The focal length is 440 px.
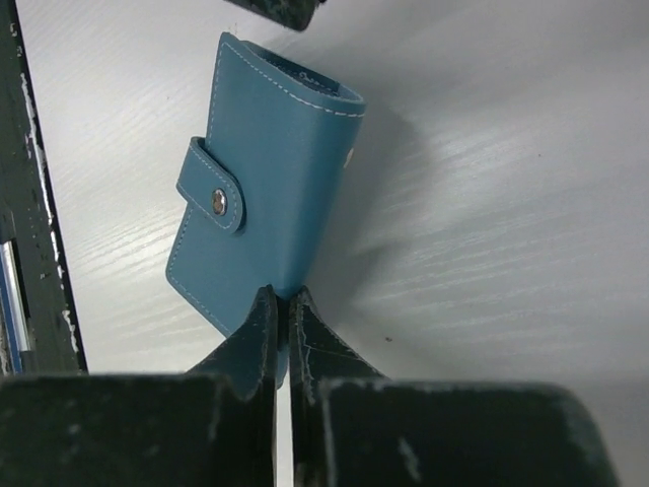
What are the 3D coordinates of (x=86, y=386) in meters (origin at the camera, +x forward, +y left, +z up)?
(0.032, 0.018, -0.011)

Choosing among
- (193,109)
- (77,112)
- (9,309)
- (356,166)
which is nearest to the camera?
(356,166)

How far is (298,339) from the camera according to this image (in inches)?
3.83

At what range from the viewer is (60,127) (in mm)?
234

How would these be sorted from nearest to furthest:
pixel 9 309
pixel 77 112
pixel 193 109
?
pixel 193 109, pixel 77 112, pixel 9 309

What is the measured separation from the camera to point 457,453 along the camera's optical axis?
0.031m

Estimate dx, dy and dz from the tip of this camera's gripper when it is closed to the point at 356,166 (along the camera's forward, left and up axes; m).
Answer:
(0.008, -0.025, 0.044)

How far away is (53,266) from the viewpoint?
0.785ft

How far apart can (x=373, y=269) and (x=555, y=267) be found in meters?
0.055

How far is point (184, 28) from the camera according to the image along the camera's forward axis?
191 mm

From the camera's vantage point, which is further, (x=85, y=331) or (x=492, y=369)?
(x=85, y=331)

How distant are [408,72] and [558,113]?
1.85 inches

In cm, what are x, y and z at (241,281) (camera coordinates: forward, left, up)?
(15.0, 2.9, -1.3)

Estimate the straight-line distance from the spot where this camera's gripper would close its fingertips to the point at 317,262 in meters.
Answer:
0.021

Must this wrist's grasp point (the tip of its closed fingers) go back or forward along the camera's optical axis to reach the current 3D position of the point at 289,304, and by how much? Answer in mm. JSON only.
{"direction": "back", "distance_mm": 20}

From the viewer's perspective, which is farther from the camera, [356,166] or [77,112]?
[77,112]

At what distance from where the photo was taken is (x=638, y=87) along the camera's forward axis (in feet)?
0.397

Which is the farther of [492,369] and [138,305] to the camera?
[138,305]

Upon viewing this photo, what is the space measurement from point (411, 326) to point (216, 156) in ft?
0.291

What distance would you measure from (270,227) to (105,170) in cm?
13.3

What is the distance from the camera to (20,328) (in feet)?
0.834

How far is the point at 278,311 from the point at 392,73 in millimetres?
88

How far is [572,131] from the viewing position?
12.8cm

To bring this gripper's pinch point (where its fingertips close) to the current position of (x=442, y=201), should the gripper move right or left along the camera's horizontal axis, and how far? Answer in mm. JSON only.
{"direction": "right", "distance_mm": 51}

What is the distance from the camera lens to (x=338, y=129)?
0.364ft

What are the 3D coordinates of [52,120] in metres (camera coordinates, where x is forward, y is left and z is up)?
(0.238, 0.156, 0.071)

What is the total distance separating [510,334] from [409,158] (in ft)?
0.207
